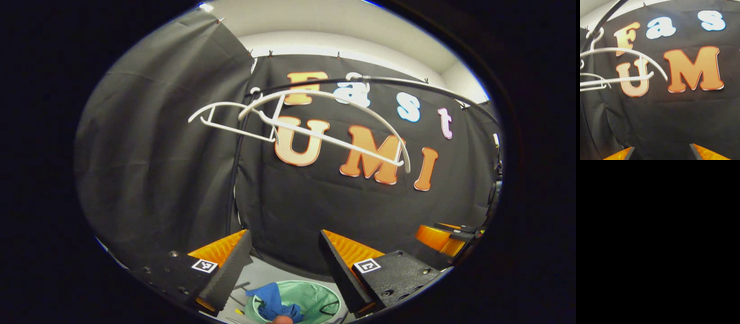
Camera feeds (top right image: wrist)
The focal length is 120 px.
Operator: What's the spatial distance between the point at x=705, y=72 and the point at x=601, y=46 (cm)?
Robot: Somewhere around 106.0 centimeters.
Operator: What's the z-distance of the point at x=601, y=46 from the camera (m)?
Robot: I'd say 1.061 meters.
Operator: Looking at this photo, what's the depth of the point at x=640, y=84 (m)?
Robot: The point at x=640, y=84 sits about 0.887 meters away.
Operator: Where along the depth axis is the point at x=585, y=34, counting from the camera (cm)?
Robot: Around 94.8 centimeters.
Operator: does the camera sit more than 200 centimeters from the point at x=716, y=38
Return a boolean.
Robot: false
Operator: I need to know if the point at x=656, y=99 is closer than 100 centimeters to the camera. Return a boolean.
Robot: true
